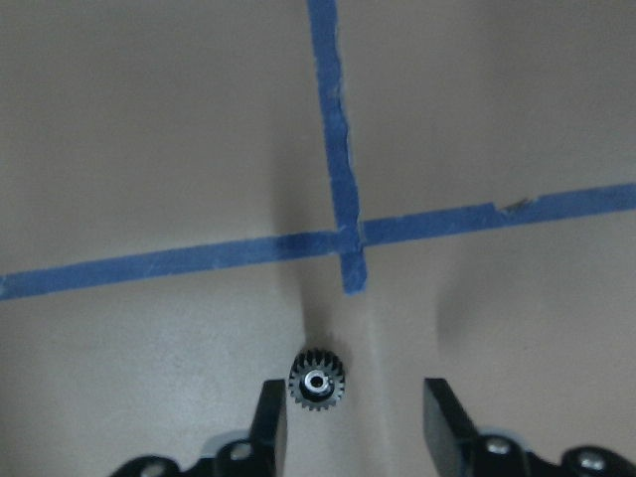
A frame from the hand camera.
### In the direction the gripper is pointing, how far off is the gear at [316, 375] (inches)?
Still 0.8 inches.

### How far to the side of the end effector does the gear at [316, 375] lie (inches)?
My estimate is 0.5 inches left.

